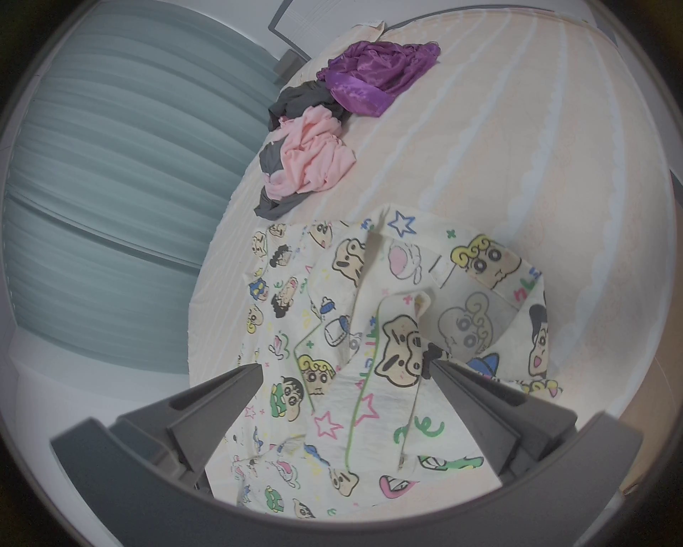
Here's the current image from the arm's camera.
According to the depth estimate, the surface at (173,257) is 114.6 centimetres from the camera.
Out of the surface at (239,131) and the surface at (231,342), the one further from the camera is the surface at (239,131).
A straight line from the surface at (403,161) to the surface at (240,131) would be 141.1 centimetres long.
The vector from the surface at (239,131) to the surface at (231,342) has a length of 137.9 centimetres.
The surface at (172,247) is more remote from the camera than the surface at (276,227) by 78.9 centimetres.
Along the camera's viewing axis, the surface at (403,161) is 19.0 centimetres out.
